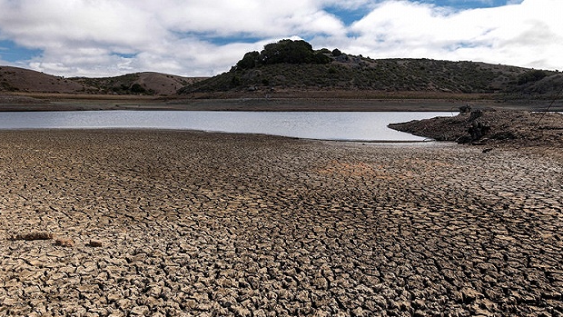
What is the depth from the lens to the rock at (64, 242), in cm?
604.7
